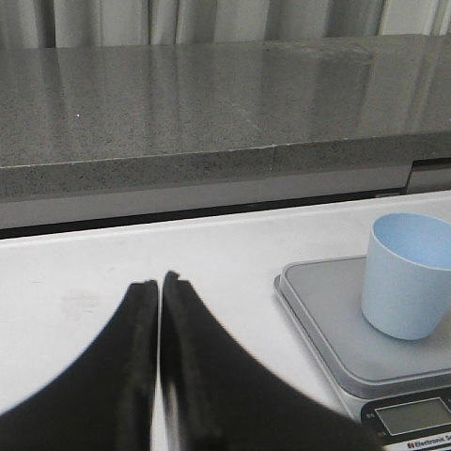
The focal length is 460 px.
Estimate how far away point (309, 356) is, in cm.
40.6
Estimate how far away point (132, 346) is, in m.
0.085
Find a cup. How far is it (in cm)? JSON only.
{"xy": [412, 270], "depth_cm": 33.1}
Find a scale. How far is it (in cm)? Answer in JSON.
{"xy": [396, 385], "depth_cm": 34.8}
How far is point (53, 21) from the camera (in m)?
1.037
